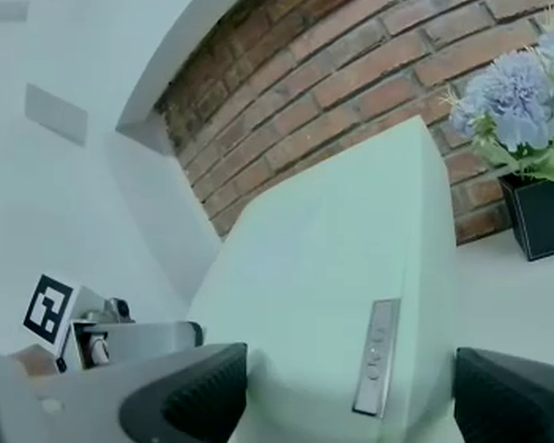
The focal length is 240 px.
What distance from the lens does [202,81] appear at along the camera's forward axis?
23.79 inches

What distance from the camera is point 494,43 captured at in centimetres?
23.4

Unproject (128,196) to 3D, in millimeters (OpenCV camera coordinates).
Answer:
(-408, -69, 644)

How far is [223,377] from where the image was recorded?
0.233ft

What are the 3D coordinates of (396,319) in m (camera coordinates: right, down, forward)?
(0.037, 0.032, 0.066)

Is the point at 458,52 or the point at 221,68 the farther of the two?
the point at 221,68

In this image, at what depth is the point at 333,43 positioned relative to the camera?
15.57 inches

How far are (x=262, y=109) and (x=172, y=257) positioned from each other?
0.448m

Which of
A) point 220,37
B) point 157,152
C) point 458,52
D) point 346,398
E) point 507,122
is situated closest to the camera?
point 346,398

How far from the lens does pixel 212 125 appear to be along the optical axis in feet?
2.078

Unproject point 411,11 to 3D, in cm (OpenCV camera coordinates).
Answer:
(20.6, -37.8, 29.6)

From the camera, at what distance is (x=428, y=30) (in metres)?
0.293

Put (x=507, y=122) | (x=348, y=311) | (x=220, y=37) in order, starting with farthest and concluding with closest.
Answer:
1. (x=220, y=37)
2. (x=507, y=122)
3. (x=348, y=311)

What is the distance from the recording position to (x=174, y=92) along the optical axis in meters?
0.678

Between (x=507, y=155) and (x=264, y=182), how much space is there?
1.633ft

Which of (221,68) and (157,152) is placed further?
(157,152)

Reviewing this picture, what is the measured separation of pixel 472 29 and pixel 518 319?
459mm

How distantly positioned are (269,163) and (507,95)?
0.485m

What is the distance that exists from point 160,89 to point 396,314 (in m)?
0.757

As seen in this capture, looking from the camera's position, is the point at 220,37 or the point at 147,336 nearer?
the point at 147,336

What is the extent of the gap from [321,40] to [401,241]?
49.0 centimetres

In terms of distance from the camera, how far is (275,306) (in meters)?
0.116

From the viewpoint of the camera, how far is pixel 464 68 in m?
0.279
